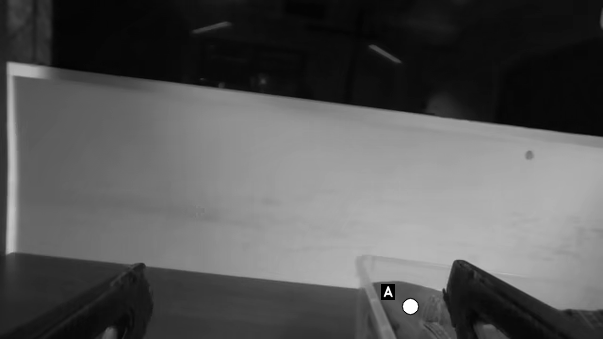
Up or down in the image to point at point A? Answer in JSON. {"result": "down"}
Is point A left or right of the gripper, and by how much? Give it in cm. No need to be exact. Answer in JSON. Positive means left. {"left_cm": -14}
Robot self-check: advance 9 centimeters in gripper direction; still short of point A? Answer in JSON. {"result": true}
